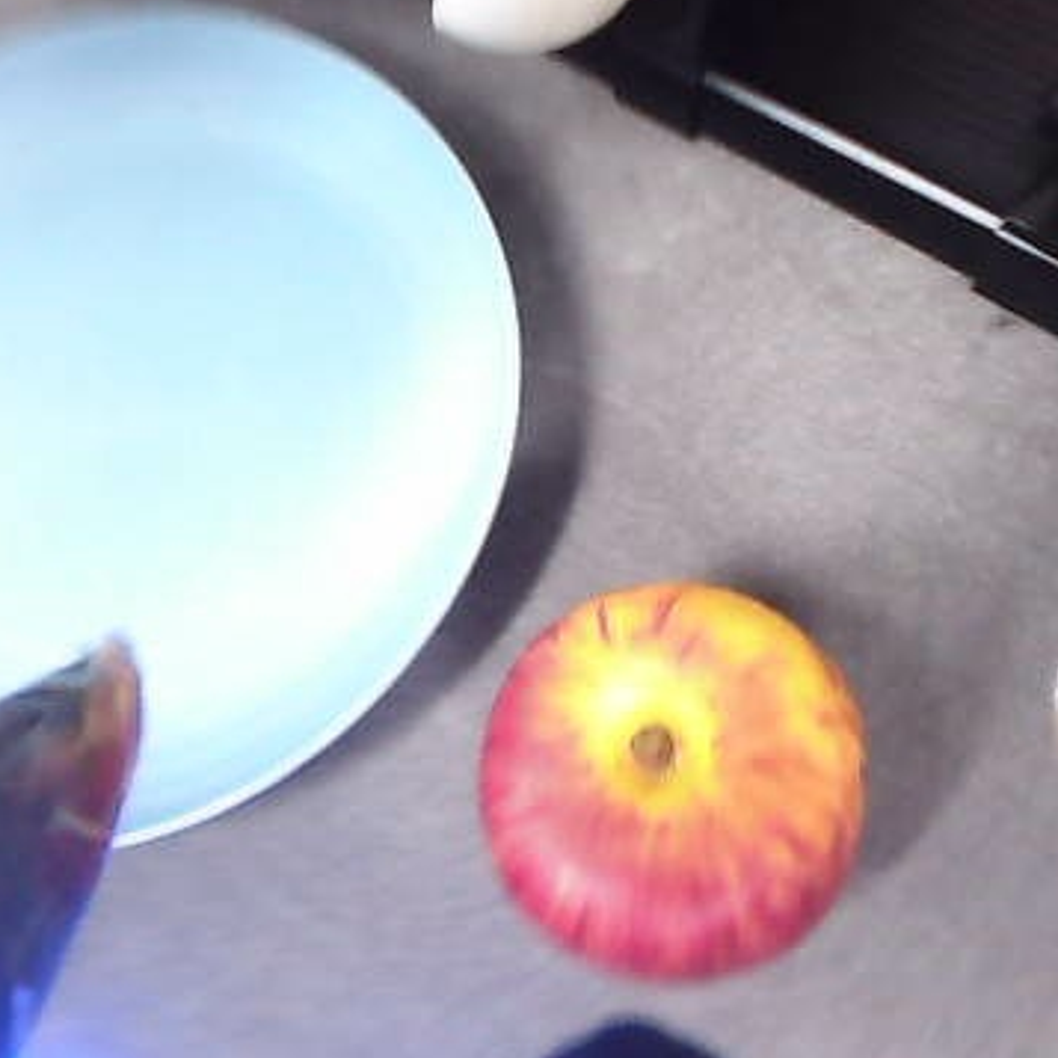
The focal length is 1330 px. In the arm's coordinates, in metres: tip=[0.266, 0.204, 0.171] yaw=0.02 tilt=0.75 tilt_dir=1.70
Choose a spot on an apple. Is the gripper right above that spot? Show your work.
Apple: pixel (668, 780)
Spot straight below the gripper: (661, 788)
Gap right in the picture: about 0.001 m
Gap up in the picture: about 0.001 m
Picture right, in the arm's axes = (cos(yaw), sin(yaw)) = (cos(0.02), sin(0.02)) = (1.000, 0.020)
Picture up, in the arm's axes = (-sin(yaw), cos(yaw)) = (-0.020, 1.000)
Move = gap right * picture right + gap up * picture up = 0.001 * (1.000, 0.020) + 0.001 * (-0.020, 1.000) = (0.001, 0.001) m
Goal = tip + move = (0.266, 0.204) + (0.001, 0.001) = (0.267, 0.205) m
Distance to move = sqrt(0.001^2 + 0.001^2) = 0.001 m
Lined up (within 0.02 m)? 0.001 < 0.02, so yes
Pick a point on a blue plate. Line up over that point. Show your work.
Blue plate: pixel (81, 413)
Spot straight below the gripper: (661, 788)
Gap right in the picture: about -0.142 m
Gap up in the picture: about 0.093 m
Picture right, in the arm's axes = (cos(yaw), sin(yaw)) = (cos(0.02), sin(0.02)) = (1.000, 0.020)
Picture up, in the arm's axes = (-sin(yaw), cos(yaw)) = (-0.020, 1.000)
Move = gap right * picture right + gap up * picture up = -0.142 * (1.000, 0.020) + 0.093 * (-0.020, 1.000) = (-0.144, 0.090) m
Goal = tip + move = (0.266, 0.204) + (-0.144, 0.090) = (0.122, 0.294) m
Distance to move = sqrt((-0.144)^2 + 0.090^2) = 0.170 m
Lined up already (within 0.02 m)? 0.170 >= 0.02, so no
